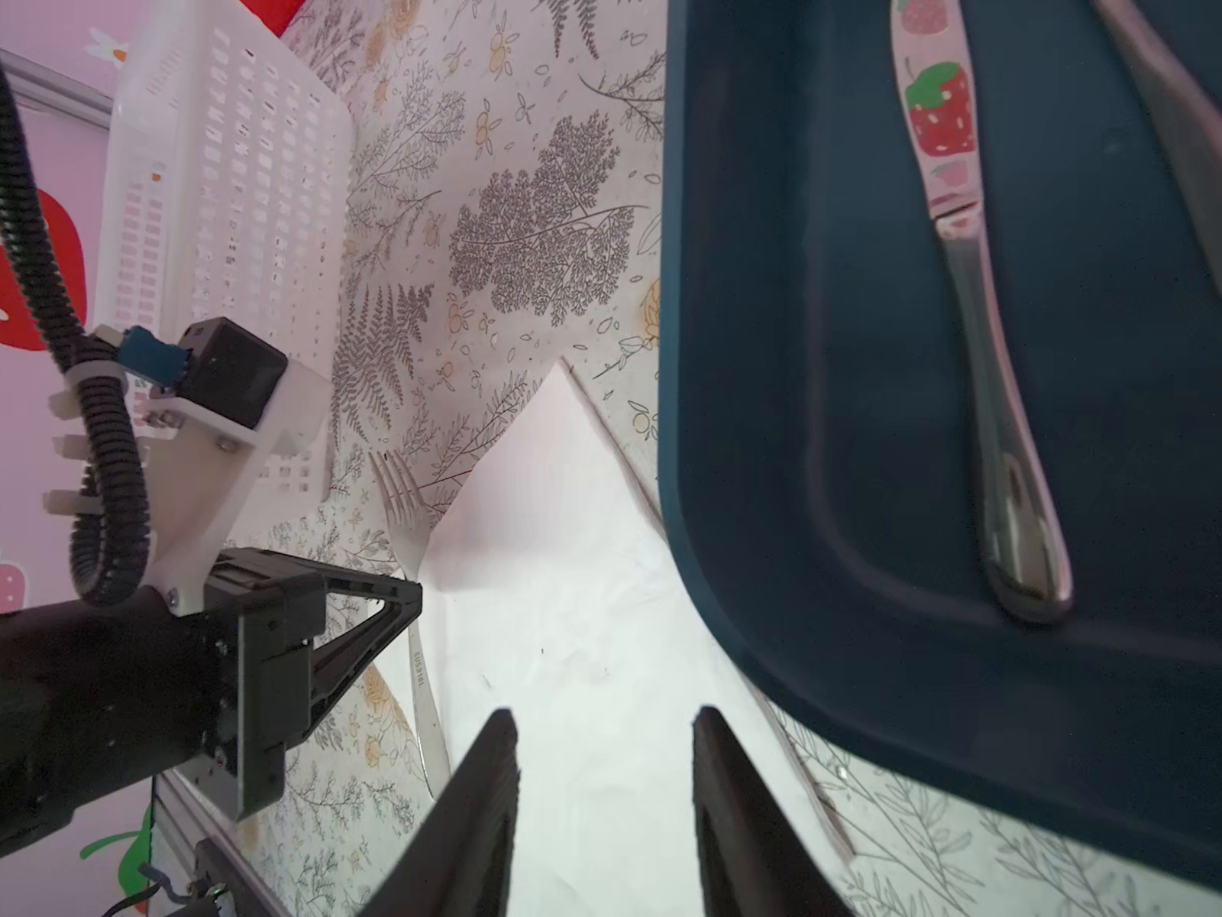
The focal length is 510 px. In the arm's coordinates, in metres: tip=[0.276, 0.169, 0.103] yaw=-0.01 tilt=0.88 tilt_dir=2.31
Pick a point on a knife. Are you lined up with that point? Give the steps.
Knife: at (1022, 545)
Going straight down, the gripper lands at: (777, 648)
Error right in the picture: about 0.063 m
Error up in the picture: about 0.031 m
Picture right, in the arm's axes = (cos(yaw), sin(yaw)) = (cos(-0.01), sin(-0.01)) = (1.000, -0.010)
Picture up, in the arm's axes = (-sin(yaw), cos(yaw)) = (0.010, 1.000)
Move = error right * picture right + error up * picture up = 0.063 * (1.000, -0.010) + 0.031 * (0.010, 1.000) = (0.063, 0.030) m
Target = tip + move = (0.276, 0.169) + (0.063, 0.030) = (0.339, 0.199) m
Length of the move = sqrt(0.063^2 + 0.030^2) = 0.070 m
Lined up (within 0.02 m)? 0.070 >= 0.02, so no
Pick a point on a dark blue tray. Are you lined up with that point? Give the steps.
Dark blue tray: at (1149, 727)
Going straight down, the gripper lands at: (777, 648)
Error right in the picture: about 0.078 m
Error up in the picture: about 0.002 m
Picture right, in the arm's axes = (cos(yaw), sin(yaw)) = (cos(-0.01), sin(-0.01)) = (1.000, -0.010)
Picture up, in the arm's axes = (-sin(yaw), cos(yaw)) = (0.010, 1.000)
Move = error right * picture right + error up * picture up = 0.078 * (1.000, -0.010) + 0.002 * (0.010, 1.000) = (0.078, 0.001) m
Target = tip + move = (0.276, 0.169) + (0.078, 0.001) = (0.354, 0.170) m
Length of the move = sqrt(0.078^2 + 0.001^2) = 0.078 m
Lined up (within 0.02 m)? 0.078 >= 0.02, so no
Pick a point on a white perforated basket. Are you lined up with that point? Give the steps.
White perforated basket: at (227, 131)
Going straight down, the gripper lands at: (777, 648)
Error right in the picture: about -0.270 m
Error up in the picture: about 0.245 m
Picture right, in the arm's axes = (cos(yaw), sin(yaw)) = (cos(-0.01), sin(-0.01)) = (1.000, -0.010)
Picture up, in the arm's axes = (-sin(yaw), cos(yaw)) = (0.010, 1.000)
Move = error right * picture right + error up * picture up = -0.270 * (1.000, -0.010) + 0.245 * (0.010, 1.000) = (-0.268, 0.248) m
Target = tip + move = (0.276, 0.169) + (-0.268, 0.248) = (0.008, 0.417) m
Length of the move = sqrt((-0.268)^2 + 0.248^2) = 0.365 m
Lined up (within 0.02 m)? 0.365 >= 0.02, so no
